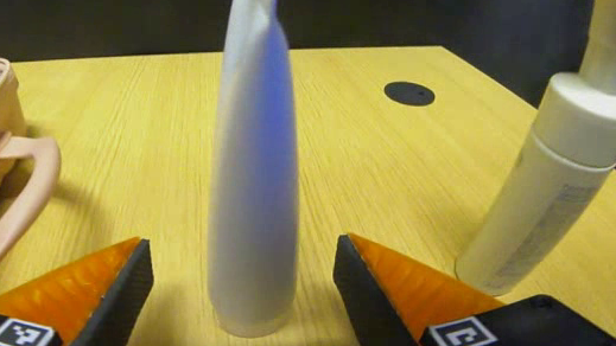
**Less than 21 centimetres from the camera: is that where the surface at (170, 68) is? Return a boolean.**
false

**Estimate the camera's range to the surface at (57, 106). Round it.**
~28 centimetres

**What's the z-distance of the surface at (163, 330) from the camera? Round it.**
~15 centimetres

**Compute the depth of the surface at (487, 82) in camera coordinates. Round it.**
~40 centimetres

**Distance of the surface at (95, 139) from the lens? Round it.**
~26 centimetres

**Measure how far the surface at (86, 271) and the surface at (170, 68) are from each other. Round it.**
~31 centimetres

